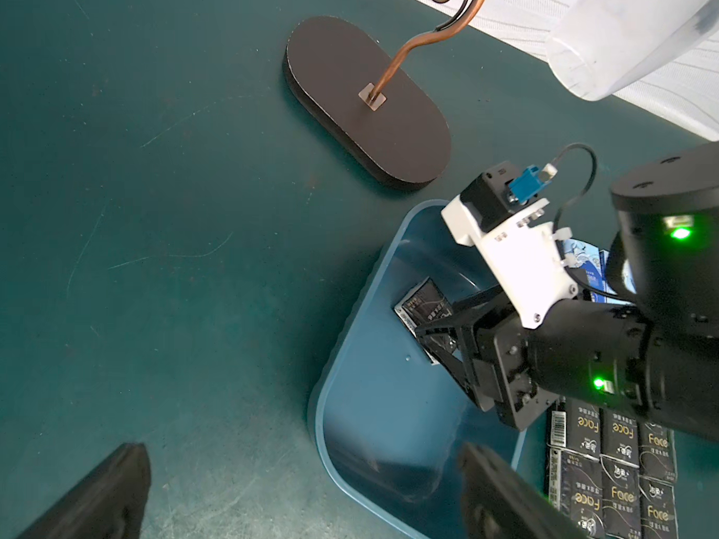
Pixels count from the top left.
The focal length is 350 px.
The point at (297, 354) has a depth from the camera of 308 mm.
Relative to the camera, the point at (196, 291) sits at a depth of 286 mm.
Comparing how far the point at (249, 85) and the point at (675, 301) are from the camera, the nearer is the point at (675, 301).
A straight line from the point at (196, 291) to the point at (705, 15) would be 366 mm long.
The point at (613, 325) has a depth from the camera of 226 mm.
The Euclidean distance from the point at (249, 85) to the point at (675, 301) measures 364 mm.
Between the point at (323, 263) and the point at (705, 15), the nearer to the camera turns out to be the point at (705, 15).
